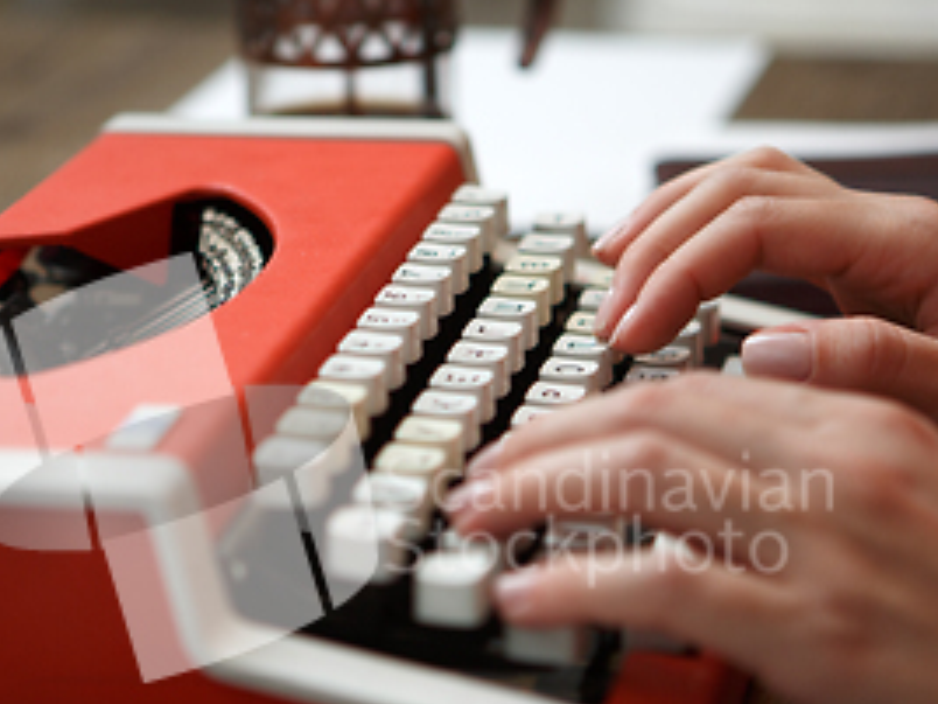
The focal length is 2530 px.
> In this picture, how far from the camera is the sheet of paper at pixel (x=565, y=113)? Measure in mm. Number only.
972
